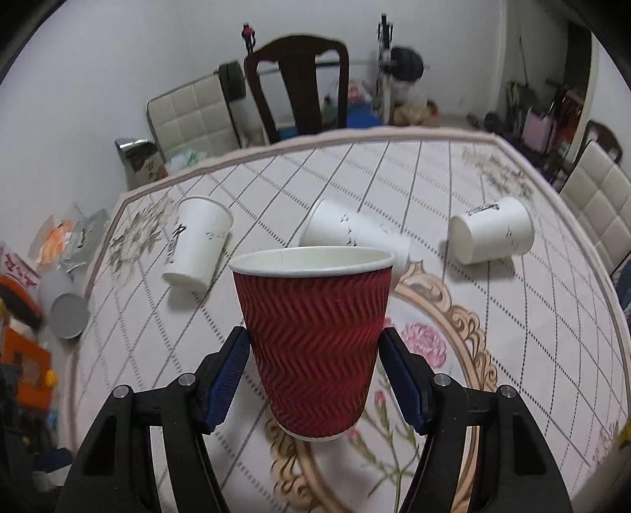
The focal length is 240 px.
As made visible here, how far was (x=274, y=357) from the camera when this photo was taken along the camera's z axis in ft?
0.32

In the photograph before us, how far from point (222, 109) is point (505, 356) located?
4.118 feet

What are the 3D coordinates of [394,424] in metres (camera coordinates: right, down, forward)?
(0.066, 0.130, 0.162)

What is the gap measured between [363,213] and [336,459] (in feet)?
0.88

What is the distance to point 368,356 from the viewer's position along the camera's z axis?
102 mm

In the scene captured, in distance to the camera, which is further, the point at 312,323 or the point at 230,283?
the point at 230,283

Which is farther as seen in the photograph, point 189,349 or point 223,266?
point 223,266

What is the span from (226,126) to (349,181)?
0.96 meters

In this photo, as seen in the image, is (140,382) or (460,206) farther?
(460,206)

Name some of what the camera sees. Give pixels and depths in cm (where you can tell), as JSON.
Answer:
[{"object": "dark wooden chair", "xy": [299, 87], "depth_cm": 79.2}, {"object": "padded chair", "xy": [600, 204]}, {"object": "red ribbed paper cup", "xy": [314, 339], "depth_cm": 8.8}]

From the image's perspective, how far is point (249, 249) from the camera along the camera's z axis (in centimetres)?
28.0

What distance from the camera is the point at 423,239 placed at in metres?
0.26

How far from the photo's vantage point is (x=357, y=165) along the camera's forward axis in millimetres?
353

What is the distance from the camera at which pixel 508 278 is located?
21.8 cm

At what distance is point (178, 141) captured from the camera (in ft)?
3.13

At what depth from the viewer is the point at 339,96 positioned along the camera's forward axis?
2.825 ft

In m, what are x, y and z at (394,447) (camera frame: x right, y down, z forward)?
(0.066, 0.147, 0.150)

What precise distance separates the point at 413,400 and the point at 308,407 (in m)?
0.06
